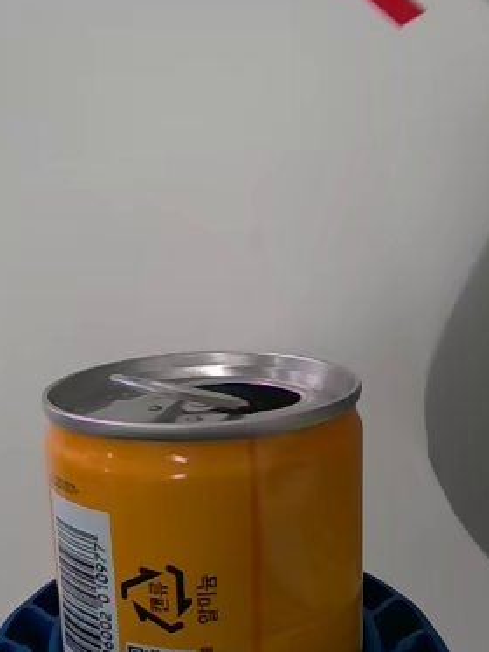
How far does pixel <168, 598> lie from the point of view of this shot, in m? 0.093
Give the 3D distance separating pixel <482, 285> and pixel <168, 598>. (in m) 0.249
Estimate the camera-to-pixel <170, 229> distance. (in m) 0.315
